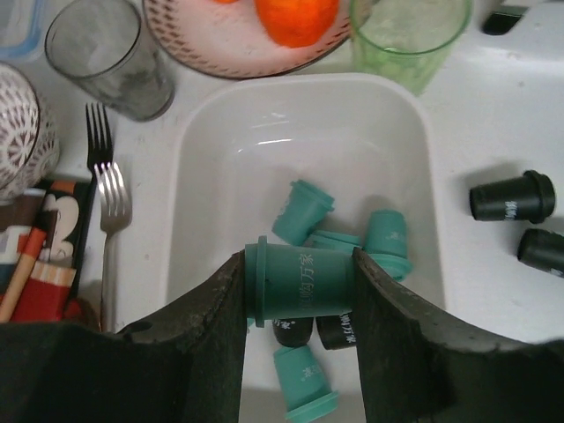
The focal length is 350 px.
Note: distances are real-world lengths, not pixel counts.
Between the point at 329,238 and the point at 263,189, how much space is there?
0.074 meters

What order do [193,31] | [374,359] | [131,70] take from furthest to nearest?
[193,31] → [131,70] → [374,359]

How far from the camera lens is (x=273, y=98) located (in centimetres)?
23.8

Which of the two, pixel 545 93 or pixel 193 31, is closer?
pixel 545 93

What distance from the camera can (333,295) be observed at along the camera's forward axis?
132 mm

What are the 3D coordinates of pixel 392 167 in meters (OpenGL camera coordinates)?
(0.083, 0.034, -0.261)

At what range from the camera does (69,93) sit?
322mm

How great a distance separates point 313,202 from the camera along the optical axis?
0.773ft

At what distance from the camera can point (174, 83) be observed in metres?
0.308

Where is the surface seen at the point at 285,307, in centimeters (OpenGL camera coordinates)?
(0.1, -3.6, -13.0)

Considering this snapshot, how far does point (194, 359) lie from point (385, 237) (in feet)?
0.581

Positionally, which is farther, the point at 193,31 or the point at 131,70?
the point at 193,31

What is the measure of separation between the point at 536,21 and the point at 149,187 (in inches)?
13.62

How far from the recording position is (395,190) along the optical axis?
0.844 ft

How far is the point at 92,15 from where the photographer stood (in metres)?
0.249

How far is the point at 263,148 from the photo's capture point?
0.921 ft

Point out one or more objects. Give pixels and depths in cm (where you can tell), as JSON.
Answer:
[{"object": "green cup", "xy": [410, 26], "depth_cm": 26.8}, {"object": "teal capsule", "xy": [303, 280], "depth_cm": 13.0}, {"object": "basket", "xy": [198, 132], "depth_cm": 23.7}, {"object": "plate", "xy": [190, 44], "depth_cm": 30.1}, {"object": "glass", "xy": [109, 57]}]

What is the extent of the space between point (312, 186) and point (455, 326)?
0.170 m
